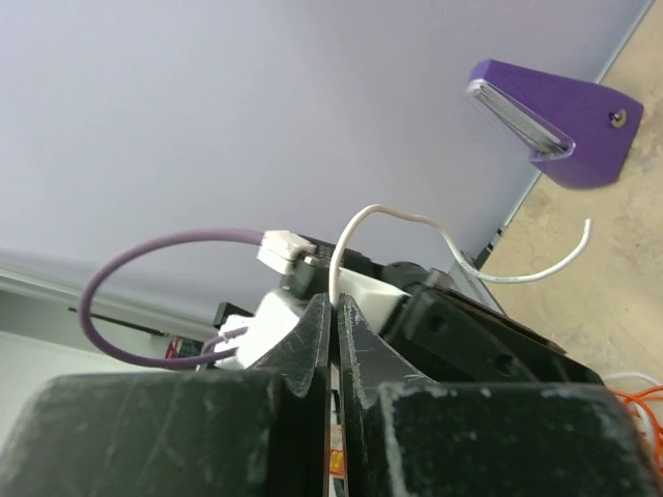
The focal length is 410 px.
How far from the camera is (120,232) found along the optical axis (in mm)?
670

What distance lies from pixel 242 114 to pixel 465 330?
0.524 meters

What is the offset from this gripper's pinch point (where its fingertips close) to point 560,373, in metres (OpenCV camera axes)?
(0.106, 0.038, 0.042)

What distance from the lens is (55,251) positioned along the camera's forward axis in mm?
676

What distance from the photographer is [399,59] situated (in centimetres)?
57.8

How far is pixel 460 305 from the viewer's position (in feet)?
0.619

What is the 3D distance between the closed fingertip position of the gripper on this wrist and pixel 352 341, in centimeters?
5.3

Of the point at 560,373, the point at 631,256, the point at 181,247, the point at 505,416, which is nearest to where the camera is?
the point at 505,416

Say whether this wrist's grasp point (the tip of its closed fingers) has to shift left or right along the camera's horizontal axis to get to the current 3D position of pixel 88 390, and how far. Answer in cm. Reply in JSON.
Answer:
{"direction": "left", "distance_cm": 1.9}

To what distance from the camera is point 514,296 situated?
23.23 inches

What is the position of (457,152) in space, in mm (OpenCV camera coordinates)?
(188, -163, 650)

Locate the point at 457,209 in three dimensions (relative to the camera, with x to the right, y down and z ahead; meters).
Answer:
(0.202, -0.077, 0.698)

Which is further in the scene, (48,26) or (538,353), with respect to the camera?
(48,26)

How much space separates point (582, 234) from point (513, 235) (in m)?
0.132

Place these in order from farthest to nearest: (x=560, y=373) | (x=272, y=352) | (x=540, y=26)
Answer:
(x=540, y=26)
(x=560, y=373)
(x=272, y=352)

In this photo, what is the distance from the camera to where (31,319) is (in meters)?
2.921

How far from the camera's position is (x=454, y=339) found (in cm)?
17.4

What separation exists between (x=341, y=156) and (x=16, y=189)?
1.660 feet

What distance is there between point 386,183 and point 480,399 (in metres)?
0.649

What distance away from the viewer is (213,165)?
2.063 feet

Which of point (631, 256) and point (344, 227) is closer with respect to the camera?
point (631, 256)

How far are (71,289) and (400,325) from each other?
0.722 meters

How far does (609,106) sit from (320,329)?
0.522 m

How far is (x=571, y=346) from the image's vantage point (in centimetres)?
47.3

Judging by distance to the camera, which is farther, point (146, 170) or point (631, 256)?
point (146, 170)

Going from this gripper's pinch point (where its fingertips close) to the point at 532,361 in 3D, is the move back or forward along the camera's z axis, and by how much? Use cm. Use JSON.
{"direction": "forward", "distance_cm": 4.1}

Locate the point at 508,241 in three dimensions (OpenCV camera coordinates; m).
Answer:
(0.266, -0.021, 0.641)
